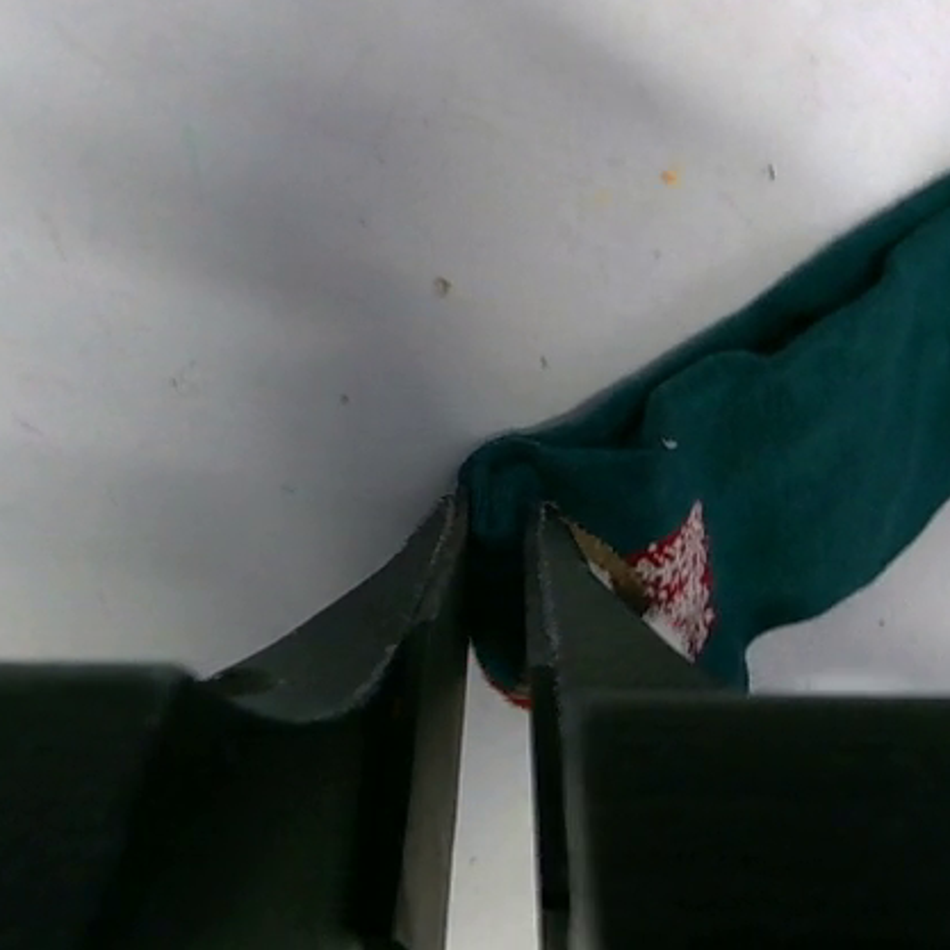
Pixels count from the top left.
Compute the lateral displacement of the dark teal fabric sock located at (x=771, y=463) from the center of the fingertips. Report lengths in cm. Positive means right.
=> 5.3
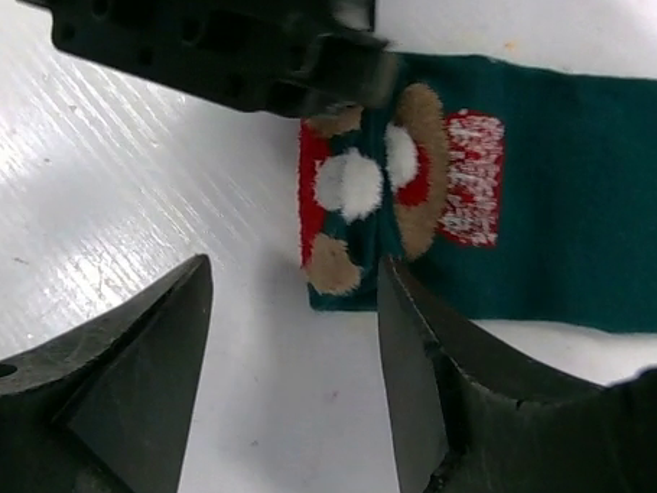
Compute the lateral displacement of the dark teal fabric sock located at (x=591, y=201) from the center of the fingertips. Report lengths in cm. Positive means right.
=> 9.6
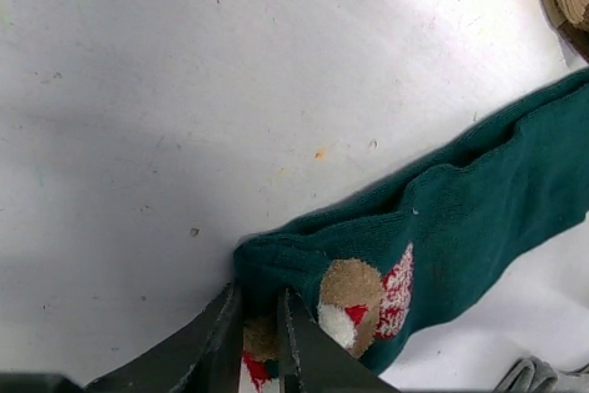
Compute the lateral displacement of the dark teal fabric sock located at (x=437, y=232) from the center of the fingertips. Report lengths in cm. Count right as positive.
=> 6.5
